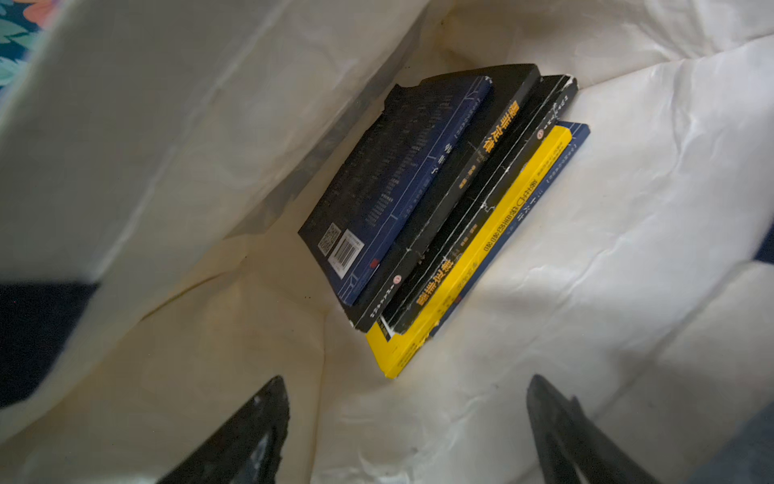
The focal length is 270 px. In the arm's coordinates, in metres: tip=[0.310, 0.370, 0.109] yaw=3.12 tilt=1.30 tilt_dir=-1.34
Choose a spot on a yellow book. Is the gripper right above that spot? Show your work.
Yellow book: pixel (393, 347)
Where the gripper would land: (496, 423)
Error right in the picture ≈ -0.062 m
Error up in the picture ≈ 0.049 m
Picture right, in the arm's axes = (cos(yaw), sin(yaw)) = (cos(3.12), sin(3.12)) = (-1.000, 0.022)
Picture up, in the arm's axes = (-sin(yaw), cos(yaw)) = (-0.022, -1.000)
Move = error right * picture right + error up * picture up = -0.062 * (-1.000, 0.022) + 0.049 * (-0.022, -1.000) = (0.061, -0.050) m
New position = tip + move = (0.310, 0.370) + (0.061, -0.050) = (0.371, 0.320) m
Distance to move = sqrt(0.061^2 + (-0.050)^2) = 0.079 m
Lined up (within 0.02 m)? 0.079 >= 0.02, so no
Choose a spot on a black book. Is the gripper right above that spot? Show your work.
Black book: pixel (552, 96)
Where the gripper would land: (496, 423)
Error right in the picture ≈ 0.093 m
Error up in the picture ≈ 0.158 m
Picture right, in the arm's axes = (cos(yaw), sin(yaw)) = (cos(3.12), sin(3.12)) = (-1.000, 0.022)
Picture up, in the arm's axes = (-sin(yaw), cos(yaw)) = (-0.022, -1.000)
Move = error right * picture right + error up * picture up = 0.093 * (-1.000, 0.022) + 0.158 * (-0.022, -1.000) = (-0.096, -0.156) m
New position = tip + move = (0.310, 0.370) + (-0.096, -0.156) = (0.214, 0.214) m
Distance to move = sqrt((-0.096)^2 + (-0.156)^2) = 0.183 m
Lined up (within 0.02 m)? 0.183 >= 0.02, so no
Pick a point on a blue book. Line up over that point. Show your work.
Blue book: pixel (579, 130)
Where the gripper would land: (496, 423)
Error right in the picture ≈ 0.096 m
Error up in the picture ≈ 0.141 m
Picture right, in the arm's axes = (cos(yaw), sin(yaw)) = (cos(3.12), sin(3.12)) = (-1.000, 0.022)
Picture up, in the arm's axes = (-sin(yaw), cos(yaw)) = (-0.022, -1.000)
Move = error right * picture right + error up * picture up = 0.096 * (-1.000, 0.022) + 0.141 * (-0.022, -1.000) = (-0.099, -0.139) m
New position = tip + move = (0.310, 0.370) + (-0.099, -0.139) = (0.211, 0.231) m
Distance to move = sqrt((-0.099)^2 + (-0.139)^2) = 0.171 m
Lined up to begin with (within 0.02 m)? 0.171 >= 0.02, so no
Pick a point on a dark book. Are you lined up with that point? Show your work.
Dark book: pixel (350, 229)
Where the gripper would land: (496, 423)
Error right in the picture ≈ -0.069 m
Error up in the picture ≈ 0.126 m
Picture right, in the arm's axes = (cos(yaw), sin(yaw)) = (cos(3.12), sin(3.12)) = (-1.000, 0.022)
Picture up, in the arm's axes = (-sin(yaw), cos(yaw)) = (-0.022, -1.000)
Move = error right * picture right + error up * picture up = -0.069 * (-1.000, 0.022) + 0.126 * (-0.022, -1.000) = (0.066, -0.128) m
New position = tip + move = (0.310, 0.370) + (0.066, -0.128) = (0.376, 0.242) m
Distance to move = sqrt(0.066^2 + (-0.128)^2) = 0.144 m
Lined up (within 0.02 m)? 0.144 >= 0.02, so no
